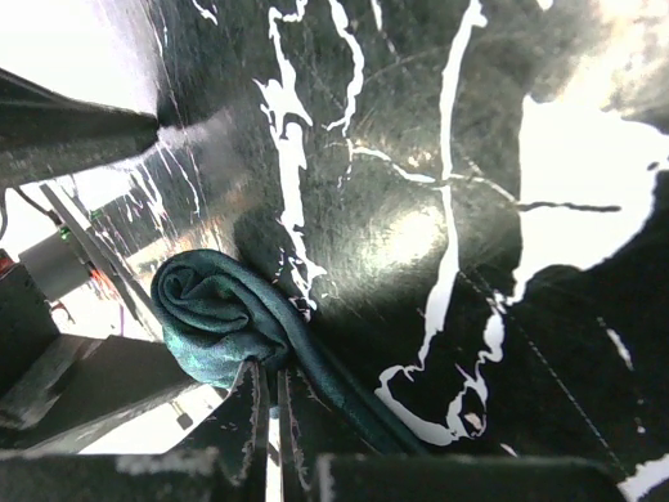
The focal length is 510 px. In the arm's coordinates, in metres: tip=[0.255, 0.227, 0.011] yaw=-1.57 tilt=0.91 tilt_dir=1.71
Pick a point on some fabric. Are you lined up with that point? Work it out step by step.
Fabric: at (221, 316)
Spot straight below the gripper: (293, 350)
Error right in the picture ~ -0.013 m
Error up in the picture ~ 0.018 m
Picture right, in the arm's axes = (cos(yaw), sin(yaw)) = (cos(-1.57), sin(-1.57)) = (0.001, -1.000)
Picture up, in the arm's axes = (-sin(yaw), cos(yaw)) = (1.000, 0.001)
Move = error right * picture right + error up * picture up = -0.013 * (0.001, -1.000) + 0.018 * (1.000, 0.001) = (0.018, 0.013) m
Target = tip + move = (0.255, 0.227) + (0.018, 0.013) = (0.273, 0.240) m
Distance to move = sqrt(0.018**2 + 0.013**2) = 0.022 m
Lined up (within 0.02 m)? 0.022 >= 0.02, so no
